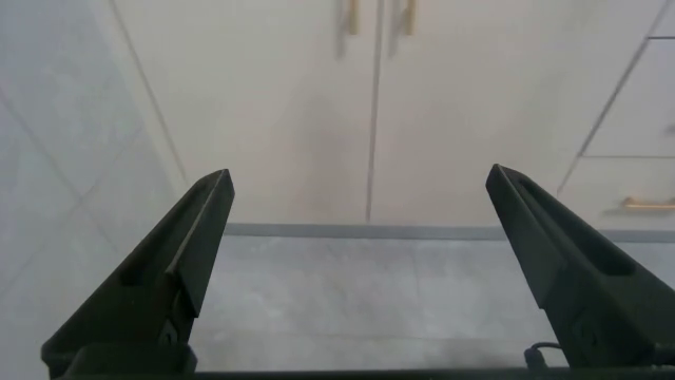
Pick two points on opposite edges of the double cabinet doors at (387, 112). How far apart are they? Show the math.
Real span ≈ 76.8 cm
Opposite edges: (161, 112), (600, 112)
Span in pixels = 600 − 161 = 439 px
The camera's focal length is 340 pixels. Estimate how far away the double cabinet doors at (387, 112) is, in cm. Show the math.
Depth = focal length × real span / span in pixels = 340 × 76.8 / 439 = 59.5 cm
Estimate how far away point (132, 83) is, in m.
0.579
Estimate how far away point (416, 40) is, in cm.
50.6
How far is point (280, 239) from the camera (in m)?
0.914
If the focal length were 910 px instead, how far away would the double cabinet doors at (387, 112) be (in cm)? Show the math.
Depth = focal length × real span / span in pixels = 910 × 76.8 / 439 = 159.2 cm
